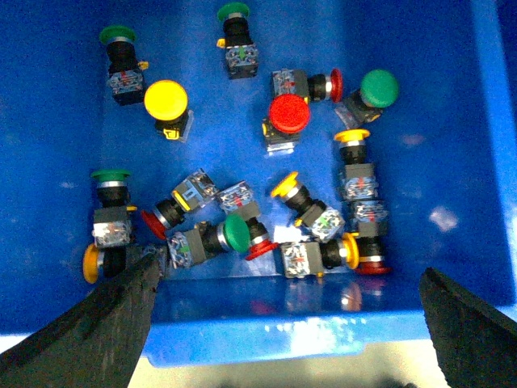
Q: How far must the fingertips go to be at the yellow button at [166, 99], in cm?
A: approx. 23.9 centimetres
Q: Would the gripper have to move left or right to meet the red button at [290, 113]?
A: right
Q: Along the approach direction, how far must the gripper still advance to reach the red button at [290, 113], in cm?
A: approx. 21.9 centimetres
